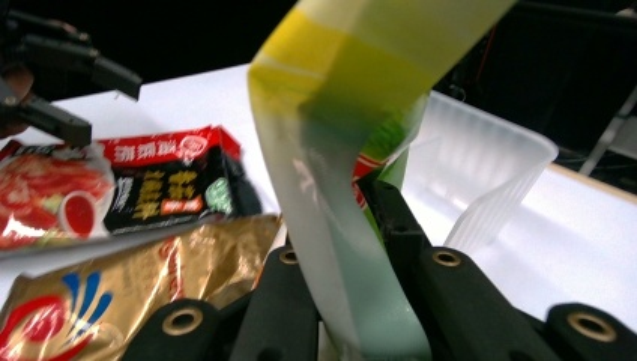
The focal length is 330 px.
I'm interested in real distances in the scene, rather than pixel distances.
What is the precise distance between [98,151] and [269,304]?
0.340 metres

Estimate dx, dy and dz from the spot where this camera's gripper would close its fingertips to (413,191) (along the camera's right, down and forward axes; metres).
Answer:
(0.088, 0.005, 0.219)

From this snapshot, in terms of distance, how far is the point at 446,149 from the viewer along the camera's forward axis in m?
0.308

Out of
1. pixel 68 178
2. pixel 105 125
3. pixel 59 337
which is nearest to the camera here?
pixel 59 337

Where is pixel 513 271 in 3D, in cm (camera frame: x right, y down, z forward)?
(15.6, 7.3, 26.0)

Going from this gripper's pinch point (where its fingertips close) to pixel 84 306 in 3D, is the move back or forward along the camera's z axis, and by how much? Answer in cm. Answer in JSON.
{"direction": "forward", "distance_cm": 7.8}

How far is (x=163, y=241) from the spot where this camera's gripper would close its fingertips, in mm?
165

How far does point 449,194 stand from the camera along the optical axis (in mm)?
324

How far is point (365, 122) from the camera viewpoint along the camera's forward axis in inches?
2.63

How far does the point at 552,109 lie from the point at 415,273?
145.9 centimetres

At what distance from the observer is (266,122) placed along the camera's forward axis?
0.204 ft

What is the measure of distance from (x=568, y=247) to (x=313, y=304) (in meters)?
0.314

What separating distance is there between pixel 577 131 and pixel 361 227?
5.361ft

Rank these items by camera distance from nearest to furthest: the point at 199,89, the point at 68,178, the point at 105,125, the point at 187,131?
the point at 68,178, the point at 187,131, the point at 105,125, the point at 199,89

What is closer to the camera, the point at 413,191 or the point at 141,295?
the point at 141,295

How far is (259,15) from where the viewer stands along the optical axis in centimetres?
101.7

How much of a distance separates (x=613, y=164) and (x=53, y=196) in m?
1.992

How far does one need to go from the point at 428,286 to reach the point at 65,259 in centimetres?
28.9

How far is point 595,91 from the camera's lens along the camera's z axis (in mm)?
1208

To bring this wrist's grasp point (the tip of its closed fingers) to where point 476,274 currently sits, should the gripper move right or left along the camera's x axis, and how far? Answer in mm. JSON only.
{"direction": "right", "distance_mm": 23}

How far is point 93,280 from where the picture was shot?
19.9 centimetres

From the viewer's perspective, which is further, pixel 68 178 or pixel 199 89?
pixel 199 89

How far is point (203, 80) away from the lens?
0.573 m

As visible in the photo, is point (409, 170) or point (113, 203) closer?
point (113, 203)

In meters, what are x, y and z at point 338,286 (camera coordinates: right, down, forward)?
(0.004, 0.019, 0.059)

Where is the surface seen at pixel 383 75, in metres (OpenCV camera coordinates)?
(0.012, -0.019, 0.060)

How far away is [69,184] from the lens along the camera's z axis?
0.885 feet
